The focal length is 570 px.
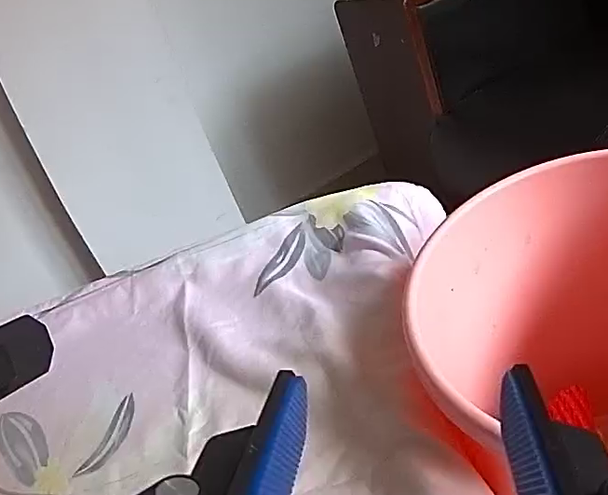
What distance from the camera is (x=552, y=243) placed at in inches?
13.41

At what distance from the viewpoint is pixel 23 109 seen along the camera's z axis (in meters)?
0.819

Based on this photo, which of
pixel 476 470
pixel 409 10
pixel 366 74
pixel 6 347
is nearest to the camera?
pixel 6 347

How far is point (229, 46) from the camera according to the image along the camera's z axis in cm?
118.2

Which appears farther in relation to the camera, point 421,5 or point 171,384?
point 421,5

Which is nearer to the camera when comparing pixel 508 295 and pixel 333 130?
pixel 508 295

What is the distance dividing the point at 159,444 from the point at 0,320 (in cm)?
87.6

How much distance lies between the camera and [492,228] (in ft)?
1.064

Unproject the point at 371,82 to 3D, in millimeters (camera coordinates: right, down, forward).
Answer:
(107, -270, 910)

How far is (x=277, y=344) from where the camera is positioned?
1.108ft

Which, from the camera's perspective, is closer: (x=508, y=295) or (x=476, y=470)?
(x=476, y=470)

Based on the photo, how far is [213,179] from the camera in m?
1.015

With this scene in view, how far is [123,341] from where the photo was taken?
404mm

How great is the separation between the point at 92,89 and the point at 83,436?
0.670 m

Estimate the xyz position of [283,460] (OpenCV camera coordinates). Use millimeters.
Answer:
(-5, 40, 103)

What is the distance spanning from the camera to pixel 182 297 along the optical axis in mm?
413

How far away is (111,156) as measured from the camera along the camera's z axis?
3.004 ft

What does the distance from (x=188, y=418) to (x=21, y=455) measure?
137mm

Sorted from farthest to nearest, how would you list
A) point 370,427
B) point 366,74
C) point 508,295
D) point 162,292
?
point 366,74, point 162,292, point 508,295, point 370,427

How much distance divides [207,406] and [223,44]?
3.305 ft

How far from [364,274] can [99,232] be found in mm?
716

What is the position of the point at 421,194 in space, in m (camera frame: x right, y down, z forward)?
(0.091, -0.042, 0.441)

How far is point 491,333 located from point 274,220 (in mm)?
177
